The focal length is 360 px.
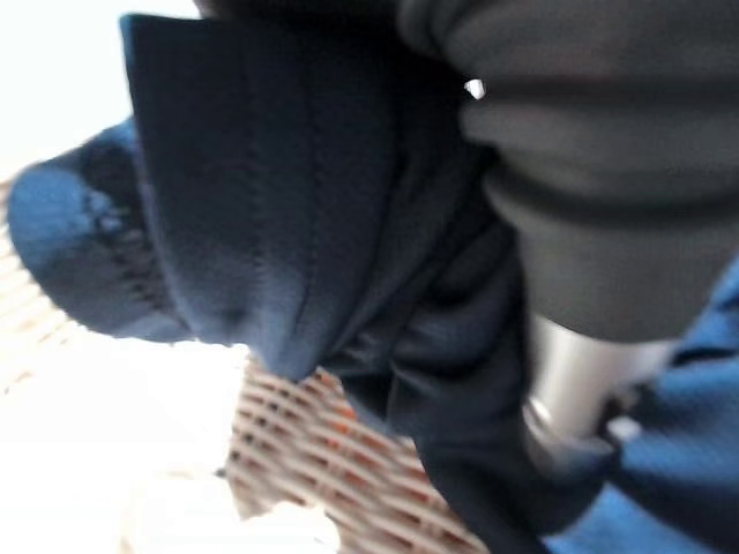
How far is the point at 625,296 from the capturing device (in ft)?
0.220

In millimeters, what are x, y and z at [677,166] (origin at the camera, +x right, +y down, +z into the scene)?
(43, -19, 52)

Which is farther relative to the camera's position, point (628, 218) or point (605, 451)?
point (605, 451)

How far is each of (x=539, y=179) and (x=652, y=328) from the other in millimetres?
37

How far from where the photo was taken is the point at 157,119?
71mm

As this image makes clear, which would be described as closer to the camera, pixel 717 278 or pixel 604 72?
pixel 604 72

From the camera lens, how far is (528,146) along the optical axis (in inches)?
2.65

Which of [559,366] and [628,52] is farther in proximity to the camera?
[559,366]

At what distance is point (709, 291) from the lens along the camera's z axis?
70 mm

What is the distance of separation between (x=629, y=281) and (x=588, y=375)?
0.025 metres

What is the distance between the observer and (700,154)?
0.164 feet

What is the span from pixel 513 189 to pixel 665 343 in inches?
1.76

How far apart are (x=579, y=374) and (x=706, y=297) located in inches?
1.08

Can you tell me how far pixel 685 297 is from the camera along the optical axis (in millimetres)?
67

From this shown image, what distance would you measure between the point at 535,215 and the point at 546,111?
0.056 feet

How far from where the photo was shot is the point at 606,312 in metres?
0.070

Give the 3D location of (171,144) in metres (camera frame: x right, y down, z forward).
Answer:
(-0.041, -0.030, 0.072)

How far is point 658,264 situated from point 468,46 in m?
0.052

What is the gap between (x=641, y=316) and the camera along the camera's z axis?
0.069m

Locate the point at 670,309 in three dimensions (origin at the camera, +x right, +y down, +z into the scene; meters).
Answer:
(0.055, 0.002, 0.068)

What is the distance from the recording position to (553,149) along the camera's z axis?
2.53 inches
